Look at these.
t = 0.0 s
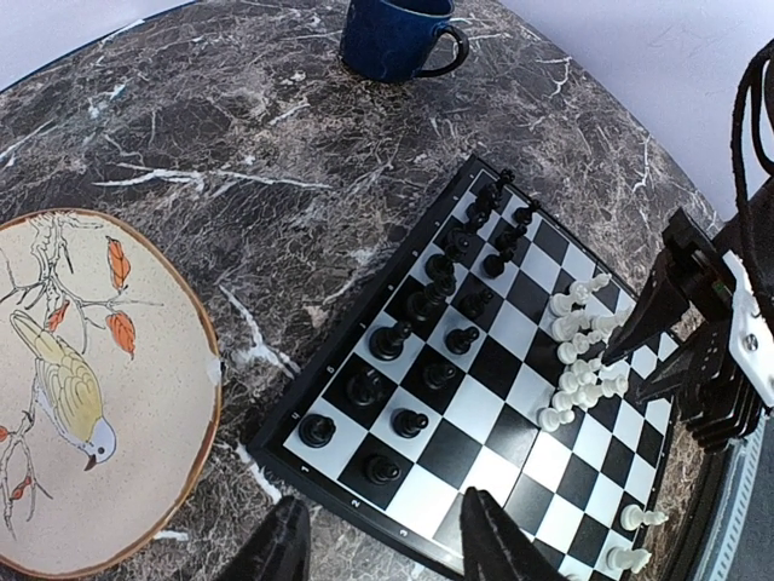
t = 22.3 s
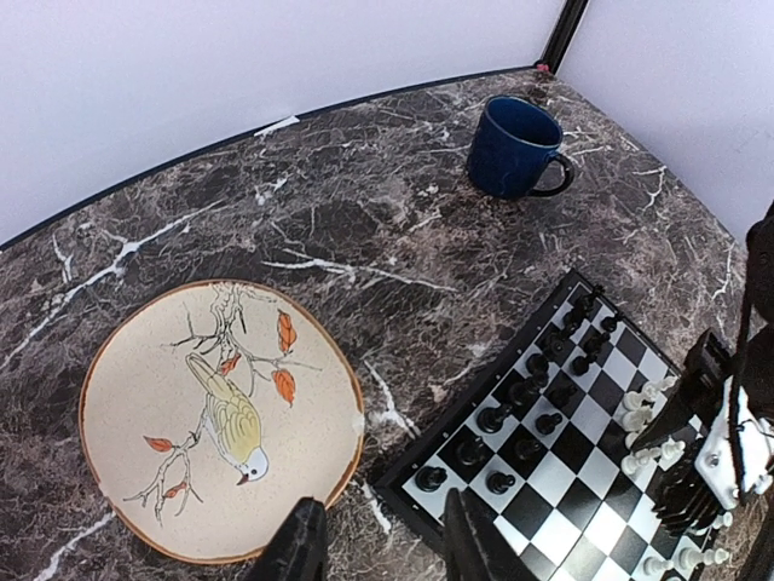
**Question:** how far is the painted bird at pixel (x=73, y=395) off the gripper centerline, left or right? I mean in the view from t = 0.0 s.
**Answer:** Left by 6.5 inches.

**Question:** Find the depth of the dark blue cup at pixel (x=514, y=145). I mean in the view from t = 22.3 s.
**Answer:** 14.7 inches.

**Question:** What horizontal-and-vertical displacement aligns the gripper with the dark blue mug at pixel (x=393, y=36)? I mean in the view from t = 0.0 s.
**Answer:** Right by 0.4 inches, up by 6.3 inches.

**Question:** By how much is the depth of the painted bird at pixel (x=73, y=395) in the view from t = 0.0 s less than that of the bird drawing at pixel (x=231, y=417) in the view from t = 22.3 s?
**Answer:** 3.5 inches.

